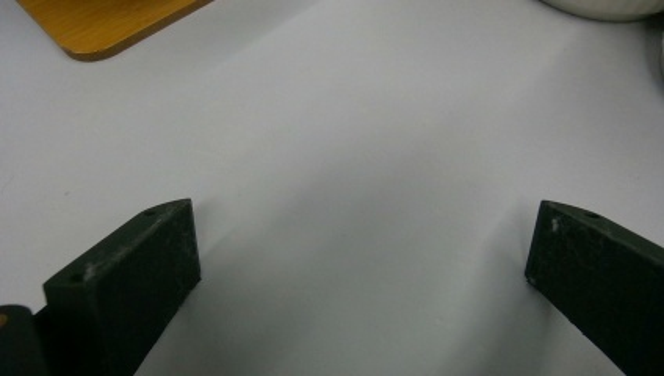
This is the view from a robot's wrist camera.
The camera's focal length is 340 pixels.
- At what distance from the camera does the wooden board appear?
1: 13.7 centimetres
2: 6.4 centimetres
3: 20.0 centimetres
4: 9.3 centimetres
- 1
